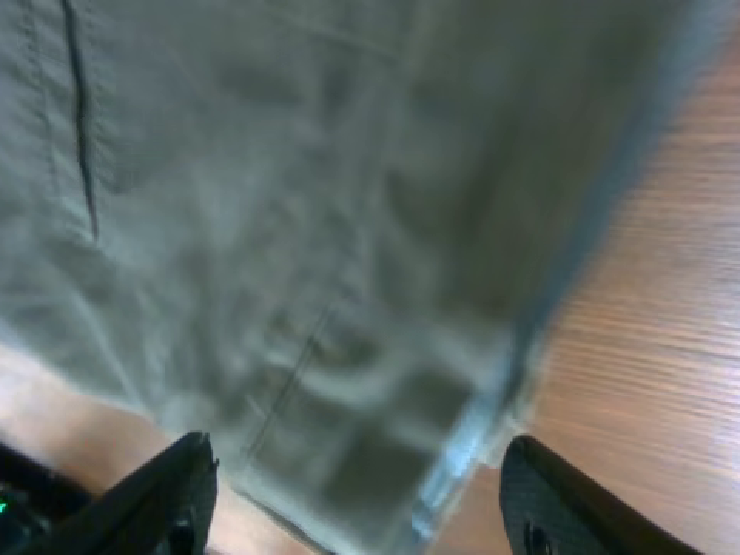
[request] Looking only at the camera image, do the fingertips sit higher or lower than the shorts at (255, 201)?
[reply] Lower
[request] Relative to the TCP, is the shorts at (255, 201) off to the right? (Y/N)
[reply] N
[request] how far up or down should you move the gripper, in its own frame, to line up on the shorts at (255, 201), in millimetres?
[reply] 33 millimetres up
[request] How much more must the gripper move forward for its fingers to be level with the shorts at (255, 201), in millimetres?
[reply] Approximately 61 millimetres
